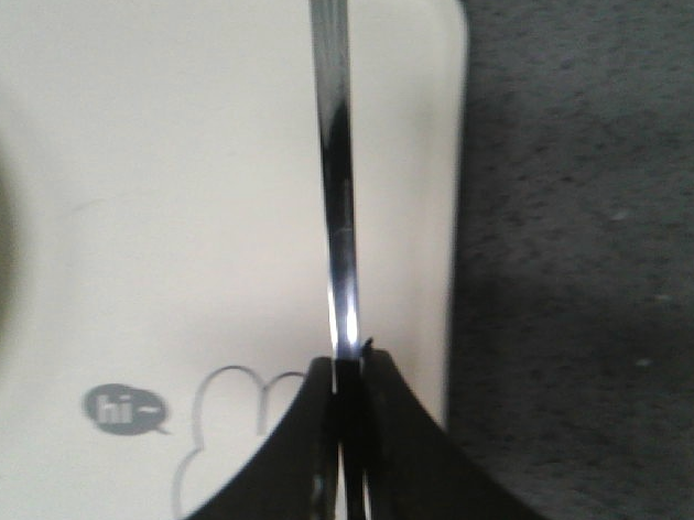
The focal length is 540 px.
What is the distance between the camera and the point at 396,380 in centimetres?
10.1

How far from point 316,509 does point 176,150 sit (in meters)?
0.167

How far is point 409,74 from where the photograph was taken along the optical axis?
0.199 metres

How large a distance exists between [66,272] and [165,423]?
0.220ft

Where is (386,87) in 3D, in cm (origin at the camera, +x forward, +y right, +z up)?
(20.0, 1.4, 6.4)

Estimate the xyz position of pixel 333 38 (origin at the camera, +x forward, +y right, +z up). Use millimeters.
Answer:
(96, -2, 39)

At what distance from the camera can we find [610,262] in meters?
0.193

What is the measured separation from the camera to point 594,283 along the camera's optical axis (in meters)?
0.193

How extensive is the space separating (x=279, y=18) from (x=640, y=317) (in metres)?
0.169

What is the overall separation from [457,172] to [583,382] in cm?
8.6

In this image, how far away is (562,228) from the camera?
7.67 inches

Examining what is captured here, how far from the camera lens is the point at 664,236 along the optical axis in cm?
19.3

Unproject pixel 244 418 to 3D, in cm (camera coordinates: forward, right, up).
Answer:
(19.6, -3.7, -5.7)

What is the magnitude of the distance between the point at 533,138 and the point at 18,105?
0.195 metres

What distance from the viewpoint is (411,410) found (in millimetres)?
89

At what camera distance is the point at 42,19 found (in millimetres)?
208

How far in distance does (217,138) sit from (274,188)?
1.15 inches

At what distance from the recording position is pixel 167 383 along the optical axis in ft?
0.652
